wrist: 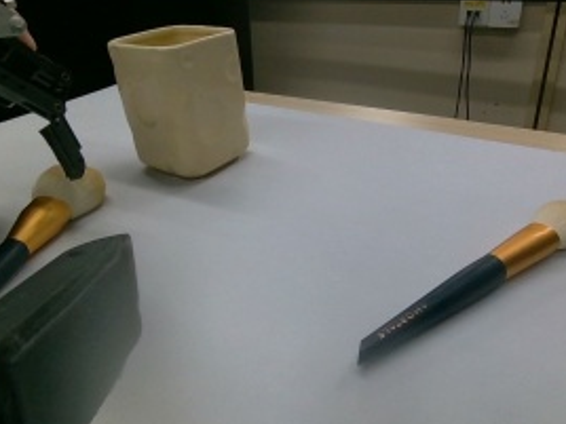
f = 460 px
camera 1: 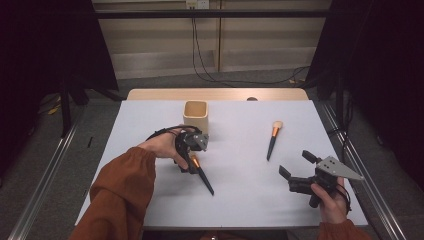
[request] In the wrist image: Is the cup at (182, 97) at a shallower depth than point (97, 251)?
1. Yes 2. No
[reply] 2.
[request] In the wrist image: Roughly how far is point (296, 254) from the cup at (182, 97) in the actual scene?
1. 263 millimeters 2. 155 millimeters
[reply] 2.
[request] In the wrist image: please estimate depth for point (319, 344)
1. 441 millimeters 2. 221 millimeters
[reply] 2.
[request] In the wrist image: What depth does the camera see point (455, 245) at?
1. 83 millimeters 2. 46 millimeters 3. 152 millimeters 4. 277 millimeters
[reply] 4.
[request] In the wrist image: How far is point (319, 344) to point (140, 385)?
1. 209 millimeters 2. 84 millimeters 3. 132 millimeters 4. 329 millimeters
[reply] 2.
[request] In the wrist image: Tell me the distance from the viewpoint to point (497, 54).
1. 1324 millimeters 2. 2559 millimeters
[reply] 1.
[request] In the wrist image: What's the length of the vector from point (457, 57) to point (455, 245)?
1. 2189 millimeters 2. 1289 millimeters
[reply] 2.
